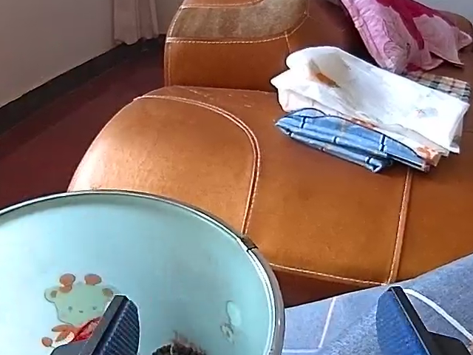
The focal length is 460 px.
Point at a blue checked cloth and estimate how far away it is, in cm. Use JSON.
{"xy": [338, 137], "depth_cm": 81.1}
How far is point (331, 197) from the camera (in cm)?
75.6
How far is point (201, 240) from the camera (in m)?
0.30
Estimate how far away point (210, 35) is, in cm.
109.4
